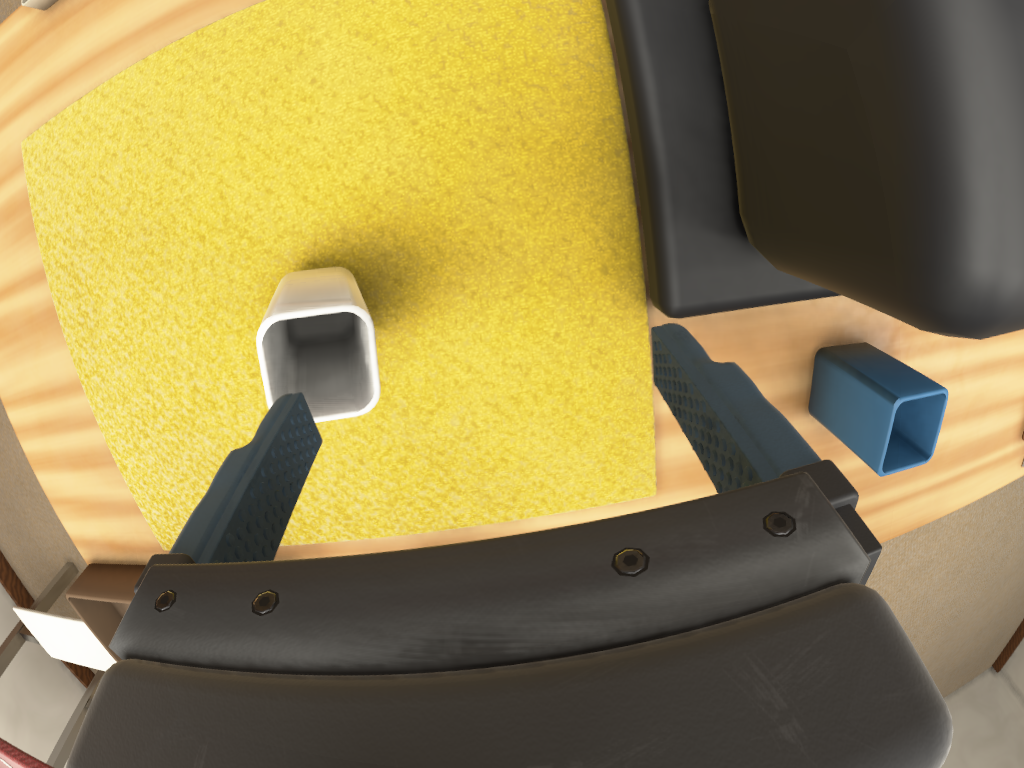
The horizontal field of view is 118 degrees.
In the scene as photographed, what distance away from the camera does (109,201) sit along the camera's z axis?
26.5 cm

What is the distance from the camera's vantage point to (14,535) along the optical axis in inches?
52.94

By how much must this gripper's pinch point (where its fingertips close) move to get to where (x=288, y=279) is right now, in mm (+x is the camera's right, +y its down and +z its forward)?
(-115, -60, 103)

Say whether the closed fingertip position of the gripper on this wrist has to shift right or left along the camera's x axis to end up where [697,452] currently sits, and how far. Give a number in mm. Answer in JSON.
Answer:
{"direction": "right", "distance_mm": 58}

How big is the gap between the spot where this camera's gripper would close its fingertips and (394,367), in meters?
0.185

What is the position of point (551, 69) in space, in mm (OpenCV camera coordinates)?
(24, -188, 254)

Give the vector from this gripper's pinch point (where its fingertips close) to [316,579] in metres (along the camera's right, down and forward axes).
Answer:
(-0.017, 0.027, -0.090)

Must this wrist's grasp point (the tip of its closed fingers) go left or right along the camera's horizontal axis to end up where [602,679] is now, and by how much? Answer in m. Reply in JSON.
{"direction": "right", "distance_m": 0.020}

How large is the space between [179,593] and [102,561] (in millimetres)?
568

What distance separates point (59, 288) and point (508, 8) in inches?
15.94

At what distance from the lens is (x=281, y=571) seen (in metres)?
0.065

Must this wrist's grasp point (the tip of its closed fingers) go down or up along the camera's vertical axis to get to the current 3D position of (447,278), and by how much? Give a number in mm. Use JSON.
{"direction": "up", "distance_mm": 67}

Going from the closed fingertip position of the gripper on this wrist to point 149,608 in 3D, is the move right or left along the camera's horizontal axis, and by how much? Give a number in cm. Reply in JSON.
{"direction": "left", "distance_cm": 4.7}

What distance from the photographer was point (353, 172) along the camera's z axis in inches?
10.80

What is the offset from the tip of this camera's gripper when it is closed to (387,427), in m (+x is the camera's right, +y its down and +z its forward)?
(-0.077, 0.030, 0.189)

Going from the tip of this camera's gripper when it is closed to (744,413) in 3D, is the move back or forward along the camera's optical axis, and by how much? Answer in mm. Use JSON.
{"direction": "back", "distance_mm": 54}

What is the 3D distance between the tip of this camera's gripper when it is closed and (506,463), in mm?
211

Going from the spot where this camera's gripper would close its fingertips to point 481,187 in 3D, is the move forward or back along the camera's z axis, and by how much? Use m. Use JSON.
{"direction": "forward", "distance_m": 0.130}

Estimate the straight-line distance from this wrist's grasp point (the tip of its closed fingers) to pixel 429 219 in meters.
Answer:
0.174

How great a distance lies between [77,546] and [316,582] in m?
0.609
